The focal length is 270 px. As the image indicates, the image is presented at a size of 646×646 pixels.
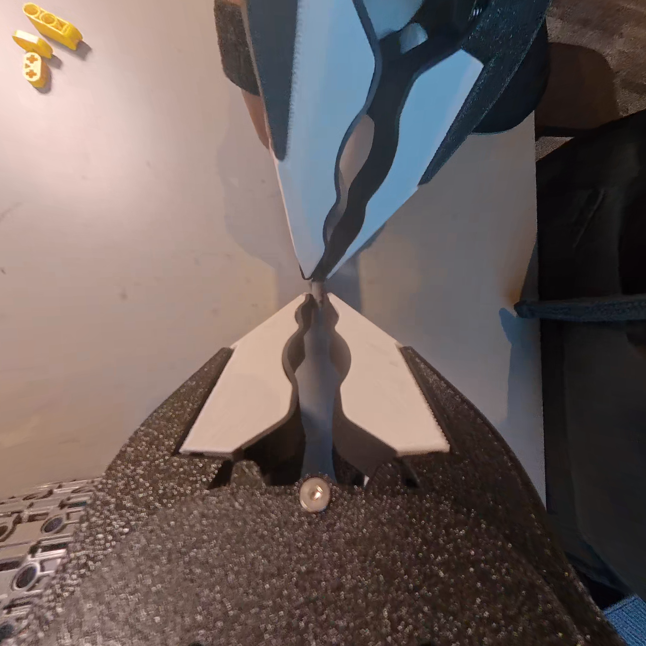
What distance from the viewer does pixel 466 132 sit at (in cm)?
10.5

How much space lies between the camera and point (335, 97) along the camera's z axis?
84mm

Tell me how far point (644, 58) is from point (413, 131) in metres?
2.138

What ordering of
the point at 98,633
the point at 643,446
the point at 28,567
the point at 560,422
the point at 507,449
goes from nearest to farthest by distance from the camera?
the point at 98,633, the point at 507,449, the point at 28,567, the point at 643,446, the point at 560,422

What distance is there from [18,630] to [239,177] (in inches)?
7.55

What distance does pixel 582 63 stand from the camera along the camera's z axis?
0.295 metres

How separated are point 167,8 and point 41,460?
0.821 feet

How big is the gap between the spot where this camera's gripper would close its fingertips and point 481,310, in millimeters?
106

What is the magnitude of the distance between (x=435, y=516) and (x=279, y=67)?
0.114 metres

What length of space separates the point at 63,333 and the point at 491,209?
260mm

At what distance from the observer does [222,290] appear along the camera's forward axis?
0.488 ft

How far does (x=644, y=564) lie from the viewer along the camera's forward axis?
12.6 cm

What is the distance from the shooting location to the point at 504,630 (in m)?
0.038

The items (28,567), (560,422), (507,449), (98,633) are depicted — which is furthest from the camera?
(560,422)

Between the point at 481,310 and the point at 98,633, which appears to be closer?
the point at 98,633

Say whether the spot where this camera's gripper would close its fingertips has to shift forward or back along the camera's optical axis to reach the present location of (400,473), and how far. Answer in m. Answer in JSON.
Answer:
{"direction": "back", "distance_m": 0.094}

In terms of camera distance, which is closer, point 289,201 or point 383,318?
point 289,201

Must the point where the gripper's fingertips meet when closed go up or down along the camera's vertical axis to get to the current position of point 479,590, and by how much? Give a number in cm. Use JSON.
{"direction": "down", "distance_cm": 5.5}

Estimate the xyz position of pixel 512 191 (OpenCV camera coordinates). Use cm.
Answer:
(13.2, -9.1, 18.9)

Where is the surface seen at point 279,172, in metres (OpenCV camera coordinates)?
(-0.016, -0.054, 0.098)

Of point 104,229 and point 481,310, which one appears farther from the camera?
point 481,310

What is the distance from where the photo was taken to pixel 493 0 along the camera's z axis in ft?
0.256

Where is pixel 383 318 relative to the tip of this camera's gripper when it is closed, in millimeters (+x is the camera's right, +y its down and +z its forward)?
(37, 12, 11)

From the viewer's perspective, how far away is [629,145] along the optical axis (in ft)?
0.530

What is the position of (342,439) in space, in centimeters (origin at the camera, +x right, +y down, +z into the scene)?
(0.5, 3.2, 7.4)

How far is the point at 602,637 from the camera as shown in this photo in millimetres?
40

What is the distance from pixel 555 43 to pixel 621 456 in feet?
1.323
